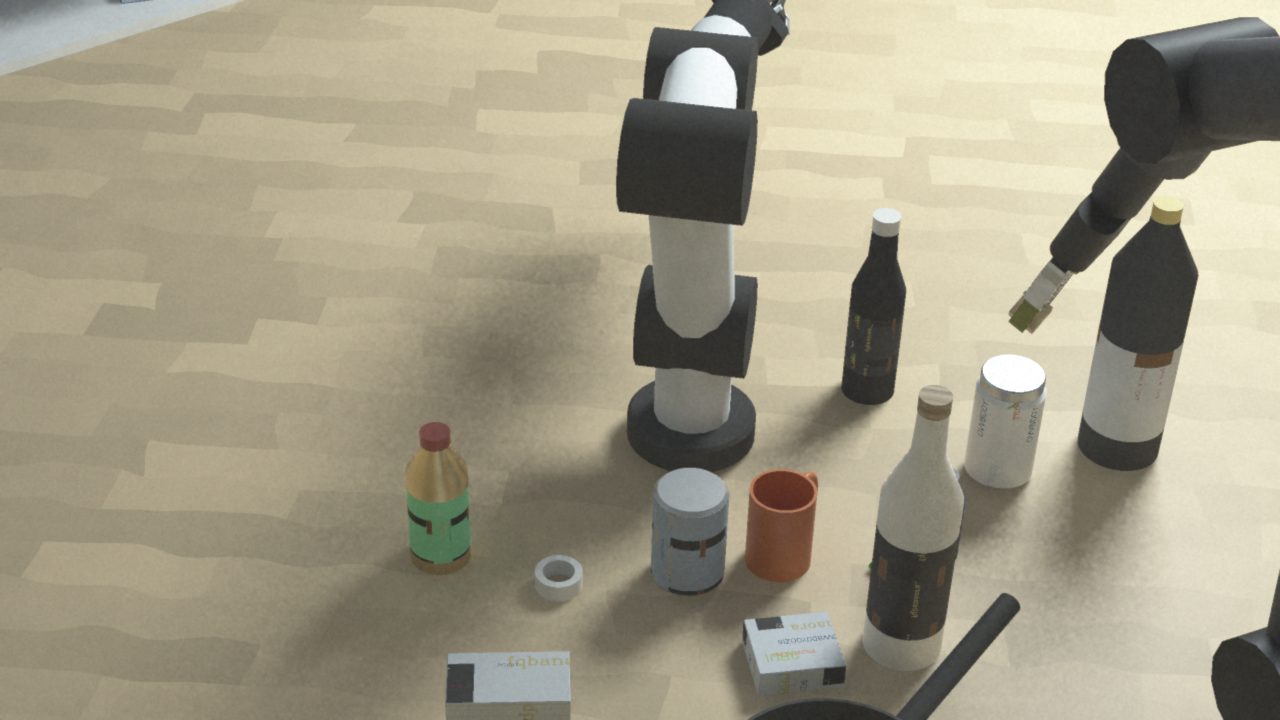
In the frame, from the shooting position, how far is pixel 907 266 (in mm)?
2461

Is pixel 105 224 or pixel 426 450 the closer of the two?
pixel 426 450

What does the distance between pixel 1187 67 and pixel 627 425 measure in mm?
782

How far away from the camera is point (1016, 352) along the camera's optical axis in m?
2.320

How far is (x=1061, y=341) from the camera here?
2339 millimetres

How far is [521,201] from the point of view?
100.90 inches

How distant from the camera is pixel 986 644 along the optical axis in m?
1.747

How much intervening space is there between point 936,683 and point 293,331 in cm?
94.8

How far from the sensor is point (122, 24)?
2.900 metres

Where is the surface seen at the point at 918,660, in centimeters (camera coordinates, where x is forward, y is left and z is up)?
(189.2, -26.4, -28.5)

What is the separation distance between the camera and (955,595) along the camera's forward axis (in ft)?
6.512

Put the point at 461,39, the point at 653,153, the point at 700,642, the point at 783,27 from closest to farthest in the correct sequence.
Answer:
1. the point at 653,153
2. the point at 700,642
3. the point at 783,27
4. the point at 461,39

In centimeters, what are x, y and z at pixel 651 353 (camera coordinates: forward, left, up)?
(206.2, -1.2, 0.7)

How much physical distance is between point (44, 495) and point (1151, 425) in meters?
1.164

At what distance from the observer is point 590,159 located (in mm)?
2651

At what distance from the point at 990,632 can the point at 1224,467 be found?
0.534m
